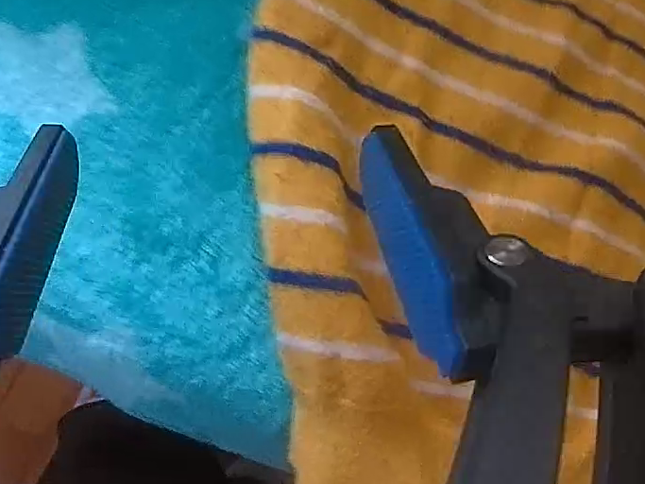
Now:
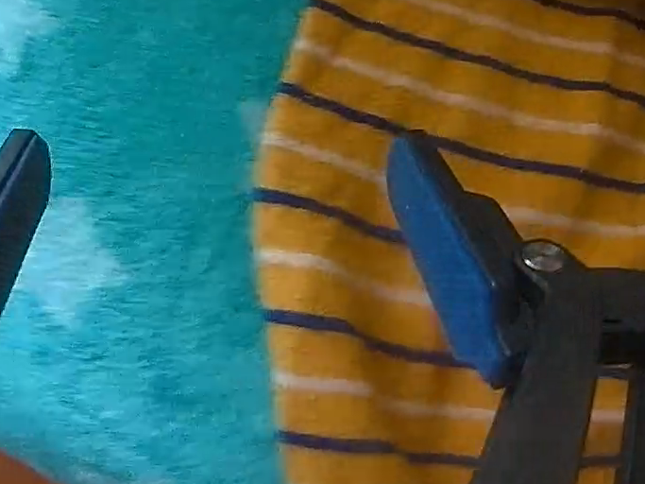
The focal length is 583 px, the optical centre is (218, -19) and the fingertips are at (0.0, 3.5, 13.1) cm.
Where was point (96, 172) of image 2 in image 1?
[94, 5]
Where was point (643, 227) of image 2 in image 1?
[600, 138]
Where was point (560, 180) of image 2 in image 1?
[529, 77]
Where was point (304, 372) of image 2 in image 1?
[292, 209]
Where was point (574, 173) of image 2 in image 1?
[542, 74]
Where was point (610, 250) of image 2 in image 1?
[569, 151]
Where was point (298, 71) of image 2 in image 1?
out of view
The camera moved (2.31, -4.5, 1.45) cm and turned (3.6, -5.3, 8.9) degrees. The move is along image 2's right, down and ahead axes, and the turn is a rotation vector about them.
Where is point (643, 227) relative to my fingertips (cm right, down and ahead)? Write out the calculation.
Same point in image 1: (600, 138)
Lens distortion: too large to triangulate
Depth by eye ≈ 16.8 cm
Right of the camera ≈ 16.7 cm
Down from the camera ≈ 9.6 cm
Offset = (right, down, depth) − fingertips = (16.7, 9.6, 16.8) − (0.0, 3.5, 13.1) = (16.7, 6.1, 3.7) cm
Would the fingertips close on that exact spot? no
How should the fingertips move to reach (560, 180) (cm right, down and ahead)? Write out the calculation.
Same point in image 1: (529, 77)
Lens distortion: too large to triangulate
Depth by eye ≈ 18.7 cm
Right of the camera ≈ 13.2 cm
Down from the camera ≈ 7.6 cm
Offset = (right, down, depth) − fingertips = (13.2, 7.6, 18.7) − (0.0, 3.5, 13.1) = (13.2, 4.1, 5.6) cm
Would the fingertips close on that exact spot? no
